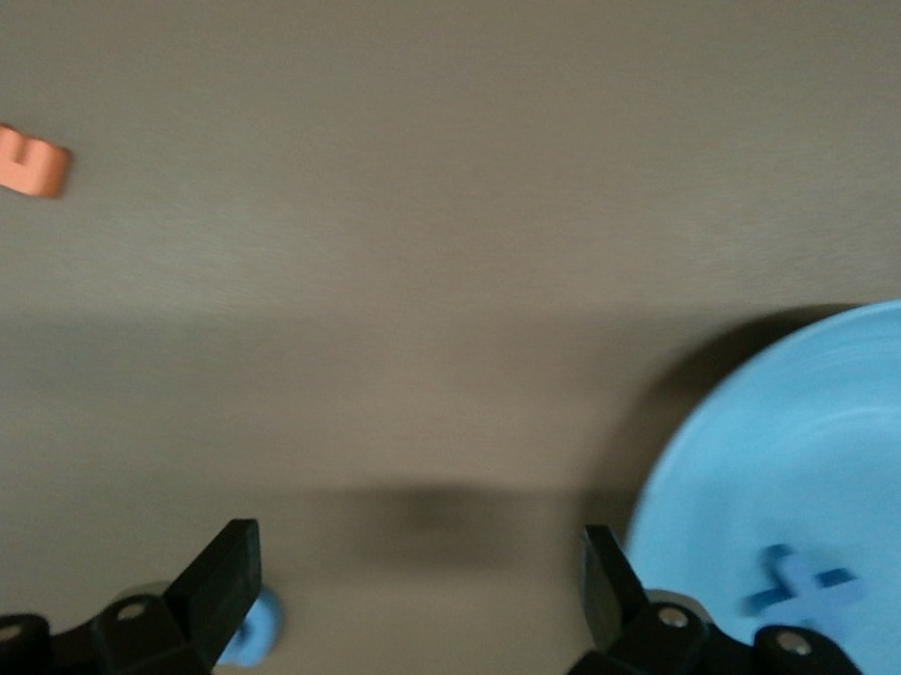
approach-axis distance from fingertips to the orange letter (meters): 0.041
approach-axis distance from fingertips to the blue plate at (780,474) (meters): 0.032
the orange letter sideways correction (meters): left 0.142
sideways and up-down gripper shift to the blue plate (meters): right 0.128; up 0.012
